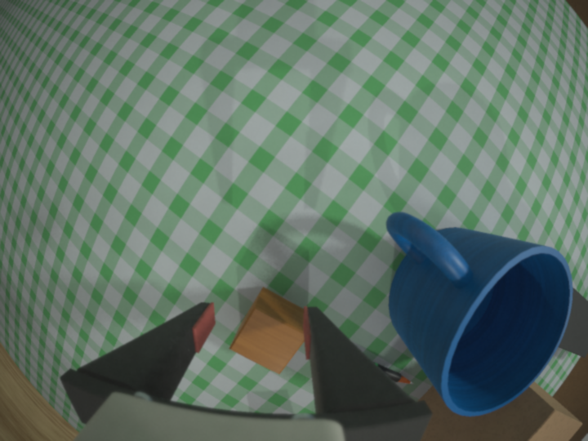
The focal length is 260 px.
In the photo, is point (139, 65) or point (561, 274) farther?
point (139, 65)

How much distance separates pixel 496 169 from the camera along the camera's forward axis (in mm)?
145

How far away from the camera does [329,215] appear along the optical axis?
0.151 meters

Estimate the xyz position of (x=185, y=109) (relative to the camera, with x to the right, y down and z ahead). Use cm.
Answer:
(-6.9, -7.1, 14.7)

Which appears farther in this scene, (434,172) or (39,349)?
(39,349)

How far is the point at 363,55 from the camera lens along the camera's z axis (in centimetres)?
14.1

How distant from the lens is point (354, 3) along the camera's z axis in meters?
0.137

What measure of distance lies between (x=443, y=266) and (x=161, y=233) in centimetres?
15.7

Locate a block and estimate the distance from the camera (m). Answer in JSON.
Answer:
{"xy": [270, 331], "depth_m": 0.125}

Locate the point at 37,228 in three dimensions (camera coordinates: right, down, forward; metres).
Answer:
(-0.235, 0.007, 0.158)

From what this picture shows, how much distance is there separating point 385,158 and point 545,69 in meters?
0.210

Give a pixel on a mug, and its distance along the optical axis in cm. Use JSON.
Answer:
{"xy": [496, 327], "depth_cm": 13.1}

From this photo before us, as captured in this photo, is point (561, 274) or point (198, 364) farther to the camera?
point (198, 364)

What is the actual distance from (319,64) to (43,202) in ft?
0.819

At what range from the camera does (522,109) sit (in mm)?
139

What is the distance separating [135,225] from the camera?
0.507ft

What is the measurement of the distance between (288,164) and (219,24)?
0.114 m

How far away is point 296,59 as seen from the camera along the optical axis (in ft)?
0.469

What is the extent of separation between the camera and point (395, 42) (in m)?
0.140
